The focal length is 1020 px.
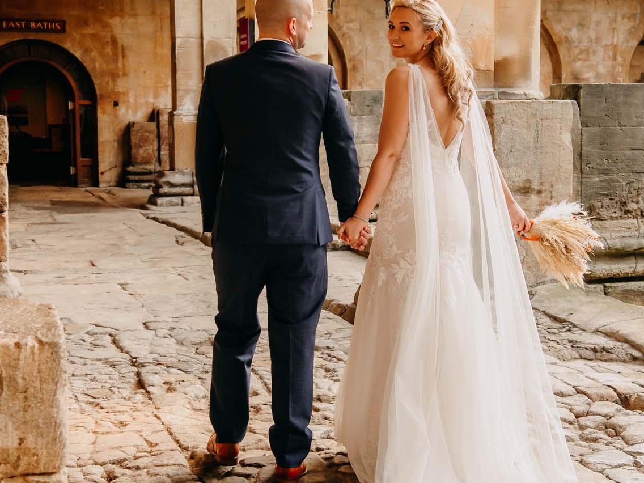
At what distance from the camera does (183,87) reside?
1358 centimetres

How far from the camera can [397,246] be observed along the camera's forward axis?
3431 millimetres

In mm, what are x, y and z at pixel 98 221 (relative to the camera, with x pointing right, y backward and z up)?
(-2500, -11728, 228)

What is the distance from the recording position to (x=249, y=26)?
34.1 ft

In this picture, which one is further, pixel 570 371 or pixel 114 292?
pixel 114 292

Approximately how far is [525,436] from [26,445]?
1.65m

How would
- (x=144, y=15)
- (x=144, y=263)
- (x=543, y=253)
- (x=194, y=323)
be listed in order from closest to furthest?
(x=543, y=253) → (x=194, y=323) → (x=144, y=263) → (x=144, y=15)

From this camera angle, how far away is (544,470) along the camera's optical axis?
3.06m

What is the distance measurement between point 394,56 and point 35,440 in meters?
1.86

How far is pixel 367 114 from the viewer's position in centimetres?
1054

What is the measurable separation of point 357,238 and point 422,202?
0.83 feet

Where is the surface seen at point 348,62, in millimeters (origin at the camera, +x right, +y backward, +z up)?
(504, -19359, 3409)

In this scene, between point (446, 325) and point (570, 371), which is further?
point (570, 371)

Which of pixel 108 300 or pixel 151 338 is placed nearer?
pixel 151 338

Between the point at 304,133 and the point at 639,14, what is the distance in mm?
19384

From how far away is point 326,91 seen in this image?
3309mm

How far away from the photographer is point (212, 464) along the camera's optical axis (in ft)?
11.7

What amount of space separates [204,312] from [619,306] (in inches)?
98.5

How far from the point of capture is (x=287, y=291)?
10.8 ft

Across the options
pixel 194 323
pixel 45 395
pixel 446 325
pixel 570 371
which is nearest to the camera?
pixel 45 395

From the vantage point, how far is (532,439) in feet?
10.5

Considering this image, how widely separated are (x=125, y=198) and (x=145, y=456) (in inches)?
458

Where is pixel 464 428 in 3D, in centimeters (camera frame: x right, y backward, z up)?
(44, -312, -58)
